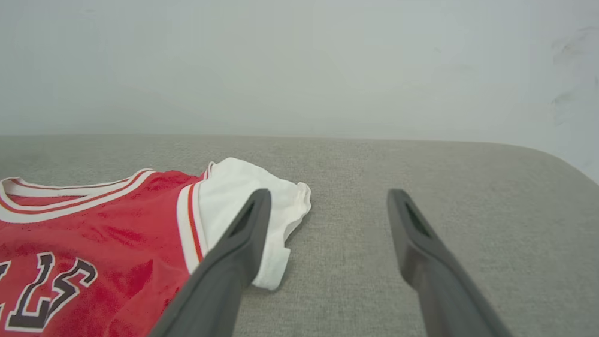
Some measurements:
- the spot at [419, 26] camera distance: 479 mm.
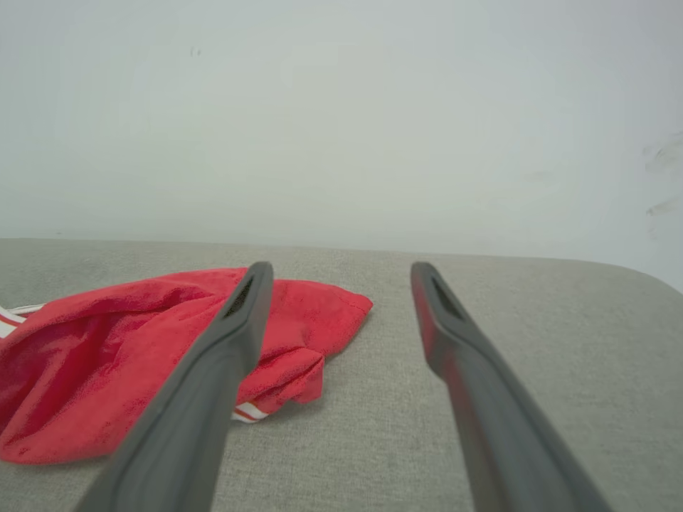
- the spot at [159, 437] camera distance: 60 mm.
